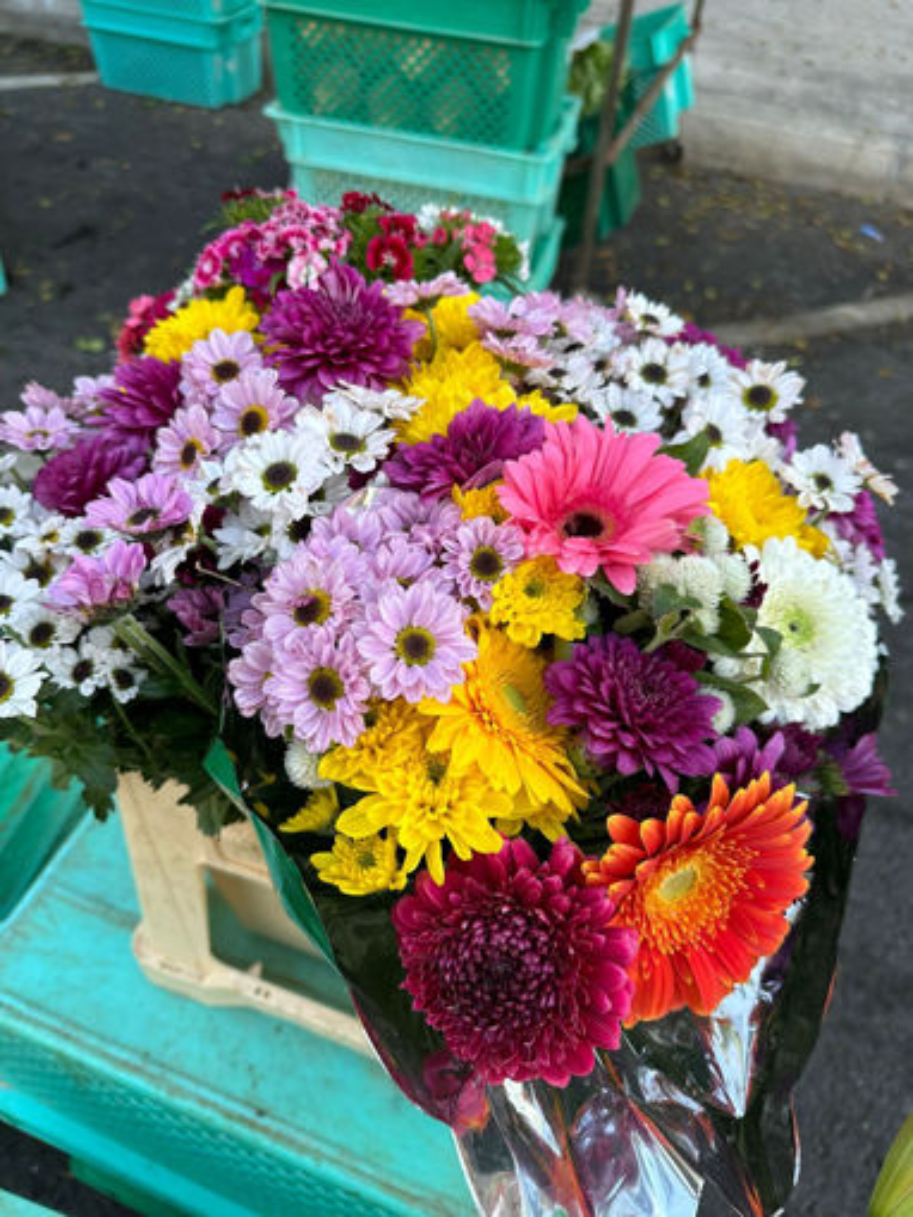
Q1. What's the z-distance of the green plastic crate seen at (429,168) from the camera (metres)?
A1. 1.917 m

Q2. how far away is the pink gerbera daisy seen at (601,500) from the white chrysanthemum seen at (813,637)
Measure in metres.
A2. 0.123 m

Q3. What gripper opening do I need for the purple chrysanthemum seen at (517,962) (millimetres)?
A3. 102 mm

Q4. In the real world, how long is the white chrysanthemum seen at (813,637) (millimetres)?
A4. 87 mm

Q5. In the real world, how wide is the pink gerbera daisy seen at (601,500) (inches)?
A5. 3.5 in

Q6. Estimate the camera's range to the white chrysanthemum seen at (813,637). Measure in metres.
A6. 0.672 m

